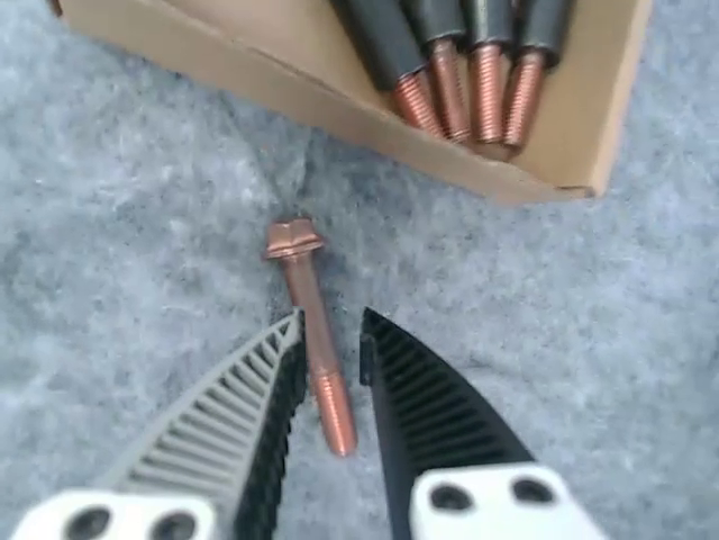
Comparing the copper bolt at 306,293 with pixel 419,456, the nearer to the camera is pixel 419,456.
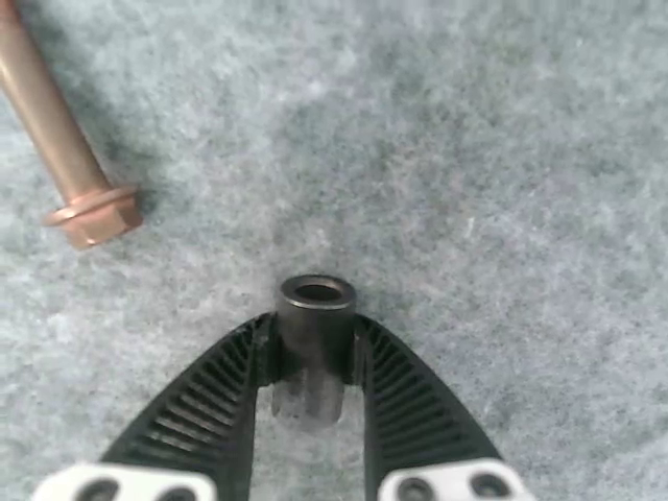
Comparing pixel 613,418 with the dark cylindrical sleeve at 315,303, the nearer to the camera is the dark cylindrical sleeve at 315,303.
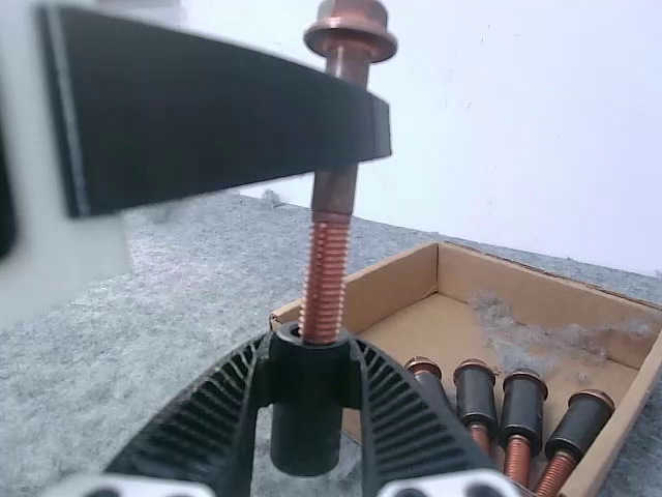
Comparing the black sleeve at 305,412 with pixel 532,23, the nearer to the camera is the black sleeve at 305,412.
